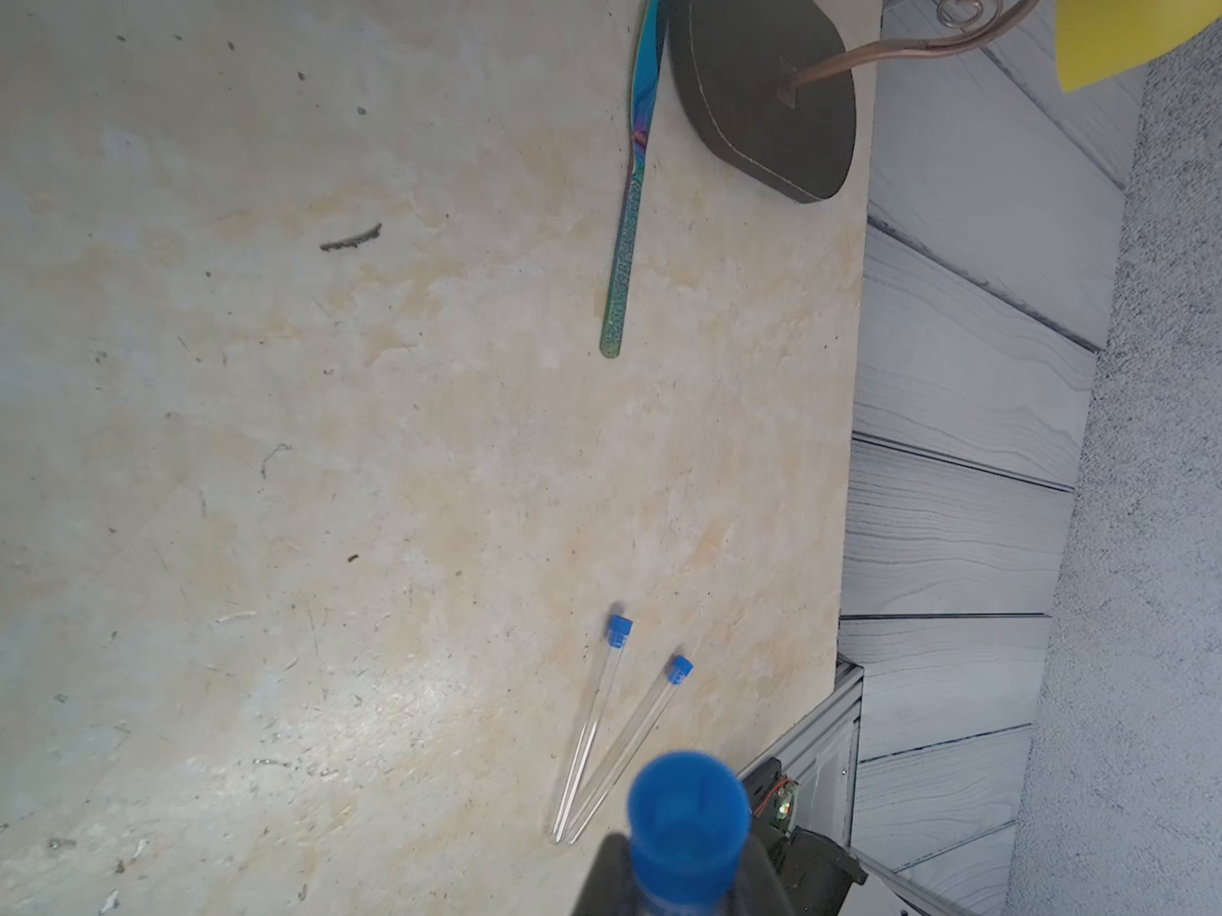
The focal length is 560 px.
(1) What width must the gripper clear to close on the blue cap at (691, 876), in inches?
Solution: approx. 0.6 in
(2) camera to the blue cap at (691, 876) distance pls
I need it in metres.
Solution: approx. 0.071 m
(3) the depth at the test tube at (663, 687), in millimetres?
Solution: approx. 477 mm
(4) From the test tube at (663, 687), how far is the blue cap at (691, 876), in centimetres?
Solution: approx. 41.4 cm
